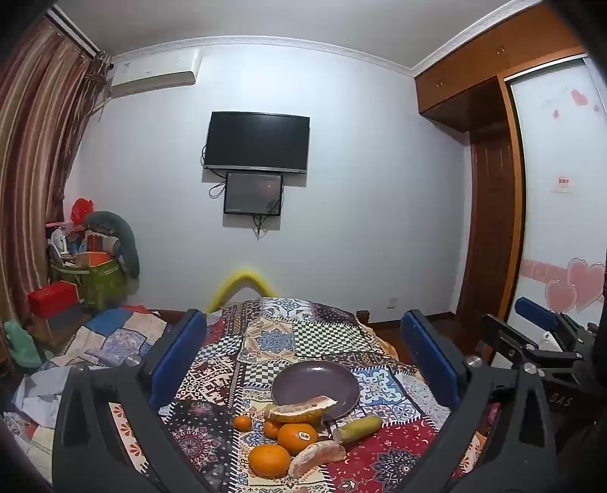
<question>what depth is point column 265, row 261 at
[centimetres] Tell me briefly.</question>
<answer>From the viewpoint of this photo, point column 265, row 261 is 166.5 cm away.</answer>
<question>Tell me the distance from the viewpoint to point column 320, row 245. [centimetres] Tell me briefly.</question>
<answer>Relative to the camera, point column 320, row 245 sits at a depth of 172.7 cm.</answer>
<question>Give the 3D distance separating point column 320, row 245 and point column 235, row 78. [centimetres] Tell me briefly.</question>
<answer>From point column 320, row 245 to point column 235, row 78 it is 148.2 cm.</answer>
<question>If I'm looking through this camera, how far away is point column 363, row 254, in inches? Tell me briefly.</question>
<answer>In camera coordinates, point column 363, row 254 has a depth of 71.1 in.</answer>
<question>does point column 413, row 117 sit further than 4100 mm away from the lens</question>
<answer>no</answer>
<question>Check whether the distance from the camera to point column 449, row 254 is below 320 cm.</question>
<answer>yes</answer>
